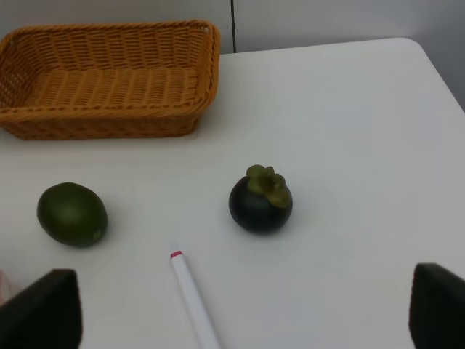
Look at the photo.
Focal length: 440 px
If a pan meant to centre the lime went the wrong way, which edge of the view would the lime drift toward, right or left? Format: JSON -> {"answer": "left"}
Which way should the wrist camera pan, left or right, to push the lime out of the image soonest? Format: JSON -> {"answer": "right"}
